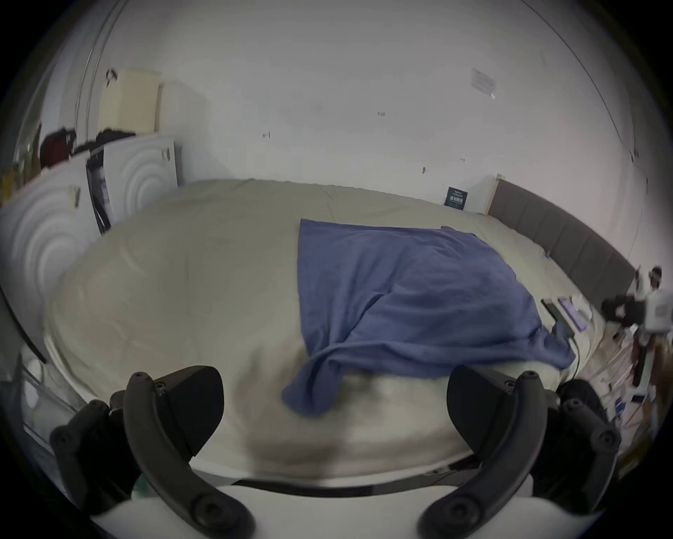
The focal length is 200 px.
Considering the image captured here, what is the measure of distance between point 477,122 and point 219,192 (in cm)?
163.7

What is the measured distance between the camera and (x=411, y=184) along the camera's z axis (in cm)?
114.7

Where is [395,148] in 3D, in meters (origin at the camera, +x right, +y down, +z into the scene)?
(0.354, -0.730, 1.021)

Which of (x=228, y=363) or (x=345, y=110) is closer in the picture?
(x=228, y=363)

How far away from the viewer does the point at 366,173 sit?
3.651ft

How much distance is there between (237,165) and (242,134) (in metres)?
0.197

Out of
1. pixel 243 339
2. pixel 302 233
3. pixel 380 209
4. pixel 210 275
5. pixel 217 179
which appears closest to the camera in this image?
pixel 243 339

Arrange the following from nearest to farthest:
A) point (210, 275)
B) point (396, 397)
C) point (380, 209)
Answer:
point (396, 397) < point (210, 275) < point (380, 209)

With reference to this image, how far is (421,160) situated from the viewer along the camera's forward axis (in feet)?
3.467

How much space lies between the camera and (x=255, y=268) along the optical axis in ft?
1.156

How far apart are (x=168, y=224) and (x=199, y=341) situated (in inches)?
21.95

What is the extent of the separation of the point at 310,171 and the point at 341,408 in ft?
3.900

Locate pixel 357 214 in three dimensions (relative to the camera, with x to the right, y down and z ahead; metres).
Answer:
(0.066, -0.177, 0.615)

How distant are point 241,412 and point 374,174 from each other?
1.249 metres

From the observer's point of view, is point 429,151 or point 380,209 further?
point 429,151

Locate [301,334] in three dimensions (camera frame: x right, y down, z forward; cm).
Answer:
(-4.6, 8.3, 24.7)

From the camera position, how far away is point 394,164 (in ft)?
3.535

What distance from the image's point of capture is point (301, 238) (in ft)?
1.453

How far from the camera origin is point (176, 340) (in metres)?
0.209

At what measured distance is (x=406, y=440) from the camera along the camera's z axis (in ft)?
0.484

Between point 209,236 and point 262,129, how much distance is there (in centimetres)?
88.7

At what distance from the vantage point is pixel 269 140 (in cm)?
97.0
